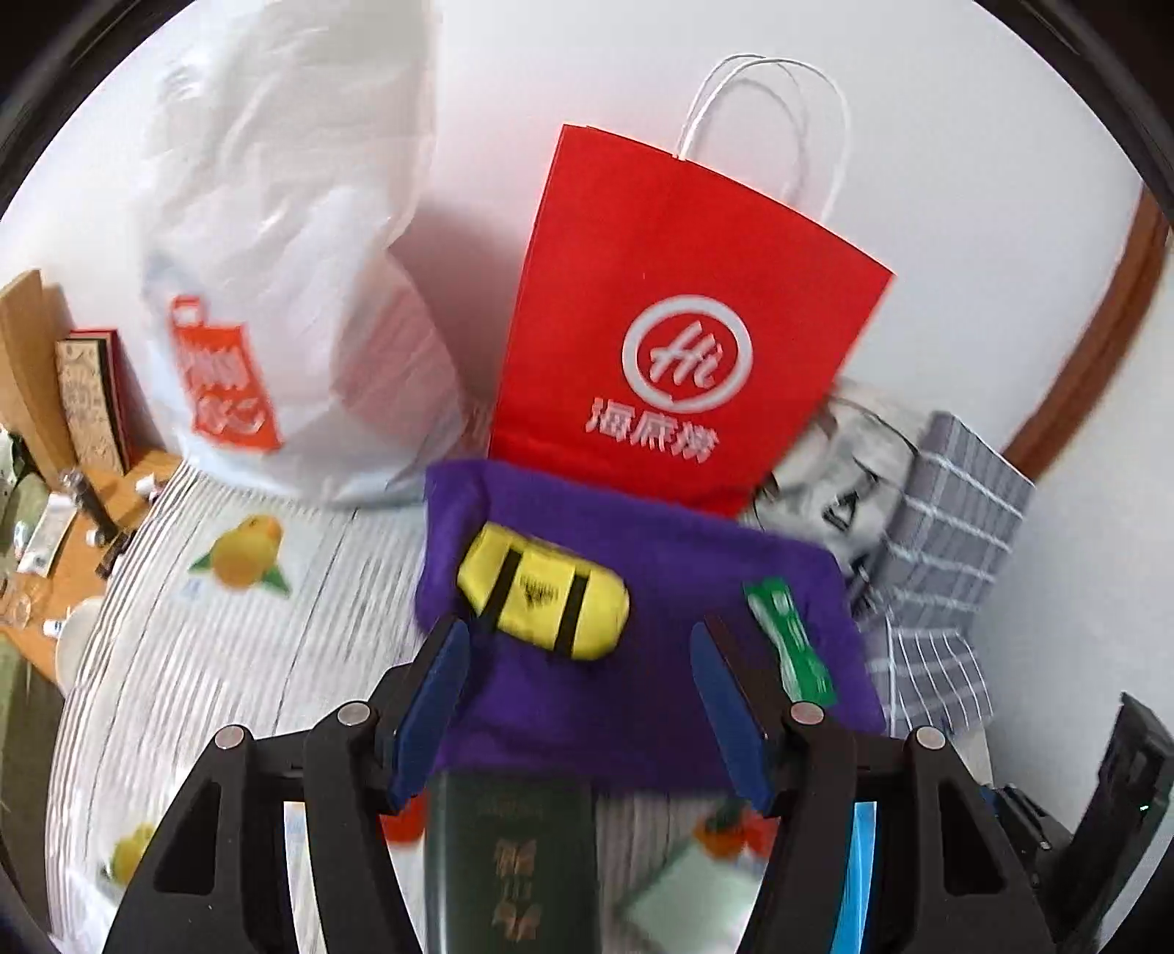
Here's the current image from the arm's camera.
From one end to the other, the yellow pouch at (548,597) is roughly 4.2 in.
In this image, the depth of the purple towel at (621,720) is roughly 10.4 in.
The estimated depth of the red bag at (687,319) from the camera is 10.0 in.
